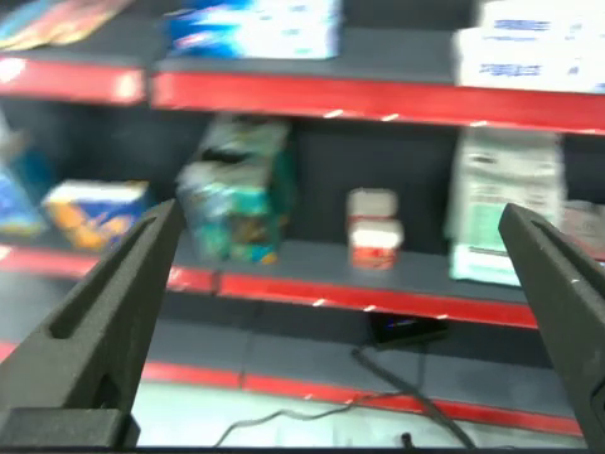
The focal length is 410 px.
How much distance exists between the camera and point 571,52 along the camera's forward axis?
40.7 centimetres

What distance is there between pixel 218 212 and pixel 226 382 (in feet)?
1.537

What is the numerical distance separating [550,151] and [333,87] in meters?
0.498

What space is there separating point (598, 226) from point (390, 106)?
56.1cm

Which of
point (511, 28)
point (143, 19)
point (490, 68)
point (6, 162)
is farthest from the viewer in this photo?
point (6, 162)

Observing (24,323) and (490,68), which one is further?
(24,323)

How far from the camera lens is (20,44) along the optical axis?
50.0 cm

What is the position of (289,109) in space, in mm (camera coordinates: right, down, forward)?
(-15, -133, 466)

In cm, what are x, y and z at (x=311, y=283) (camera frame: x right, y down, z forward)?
(1.7, 9.8, 71.1)

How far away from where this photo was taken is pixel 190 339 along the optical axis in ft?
3.195

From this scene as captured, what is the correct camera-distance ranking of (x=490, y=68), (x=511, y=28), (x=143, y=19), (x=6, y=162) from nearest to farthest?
(x=490, y=68) < (x=511, y=28) < (x=143, y=19) < (x=6, y=162)

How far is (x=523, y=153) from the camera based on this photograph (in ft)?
2.404

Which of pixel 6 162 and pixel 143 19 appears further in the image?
pixel 6 162

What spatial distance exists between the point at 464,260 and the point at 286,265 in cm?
31.2

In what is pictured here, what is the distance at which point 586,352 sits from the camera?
0.264 ft

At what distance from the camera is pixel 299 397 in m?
0.975

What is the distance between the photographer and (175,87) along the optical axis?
1.559 feet

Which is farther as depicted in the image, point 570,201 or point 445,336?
point 445,336

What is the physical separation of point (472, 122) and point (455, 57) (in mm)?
85

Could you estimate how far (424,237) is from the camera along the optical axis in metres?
0.784

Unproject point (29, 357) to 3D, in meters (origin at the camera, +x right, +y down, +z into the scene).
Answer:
(-0.049, 0.023, 0.074)

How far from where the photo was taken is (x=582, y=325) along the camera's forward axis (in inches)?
3.21

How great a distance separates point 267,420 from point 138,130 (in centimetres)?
71.1
